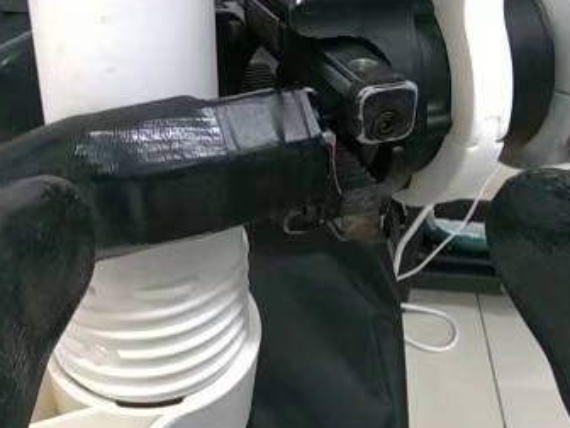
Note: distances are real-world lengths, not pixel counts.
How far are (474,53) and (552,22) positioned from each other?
0.114ft

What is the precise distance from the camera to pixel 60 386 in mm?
180

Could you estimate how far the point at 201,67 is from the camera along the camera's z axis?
0.14 metres

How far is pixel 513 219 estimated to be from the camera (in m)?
0.10

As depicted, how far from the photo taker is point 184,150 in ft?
0.39

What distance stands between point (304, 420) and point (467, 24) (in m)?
0.13

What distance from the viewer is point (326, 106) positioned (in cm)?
13.7

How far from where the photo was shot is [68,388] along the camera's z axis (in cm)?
17.9

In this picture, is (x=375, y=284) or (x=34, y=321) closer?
(x=34, y=321)

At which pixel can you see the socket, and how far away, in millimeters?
(206, 427), 185 millimeters

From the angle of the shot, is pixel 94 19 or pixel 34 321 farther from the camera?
pixel 94 19

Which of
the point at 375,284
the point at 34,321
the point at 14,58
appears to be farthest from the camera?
the point at 375,284

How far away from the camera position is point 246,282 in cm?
19.5

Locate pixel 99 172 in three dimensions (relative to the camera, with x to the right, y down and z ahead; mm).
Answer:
(-32, -7, 115)

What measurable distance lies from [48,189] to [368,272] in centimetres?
19.4

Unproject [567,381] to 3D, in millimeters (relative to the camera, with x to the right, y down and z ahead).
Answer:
(34, 20, 88)

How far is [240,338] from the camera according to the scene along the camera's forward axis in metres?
0.19

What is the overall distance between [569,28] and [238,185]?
95 mm
